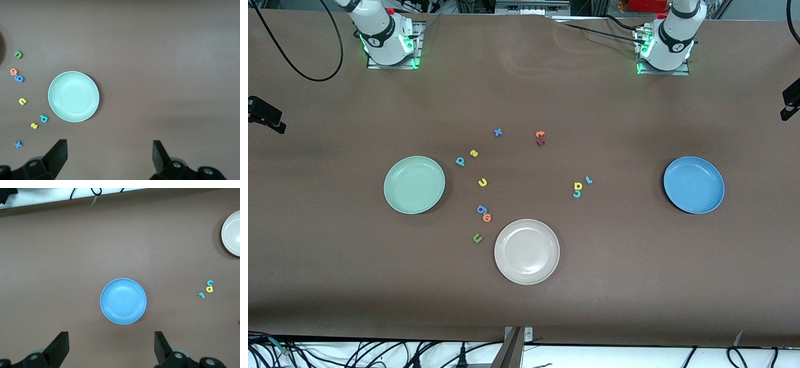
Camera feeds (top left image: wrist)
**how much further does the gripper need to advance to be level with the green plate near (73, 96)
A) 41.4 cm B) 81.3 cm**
A)

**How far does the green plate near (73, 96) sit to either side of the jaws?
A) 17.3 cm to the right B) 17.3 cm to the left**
B)

